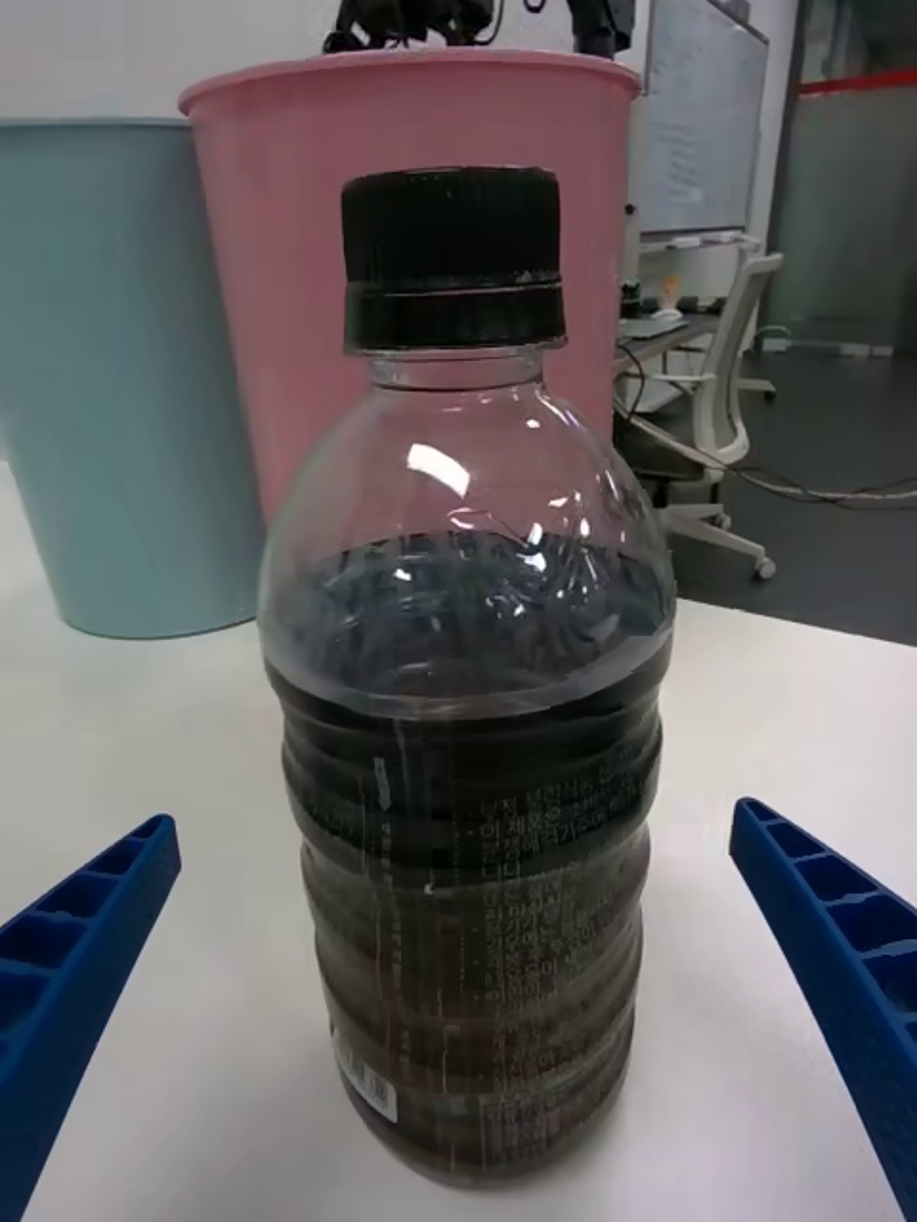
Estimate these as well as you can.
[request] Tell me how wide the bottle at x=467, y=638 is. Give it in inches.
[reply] 2.3
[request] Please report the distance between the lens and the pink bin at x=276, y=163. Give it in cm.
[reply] 22.0
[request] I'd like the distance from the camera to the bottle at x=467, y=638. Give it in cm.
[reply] 9.6
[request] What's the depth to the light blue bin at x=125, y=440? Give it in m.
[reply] 0.328
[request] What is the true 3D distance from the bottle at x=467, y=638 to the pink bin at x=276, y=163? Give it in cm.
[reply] 19.2
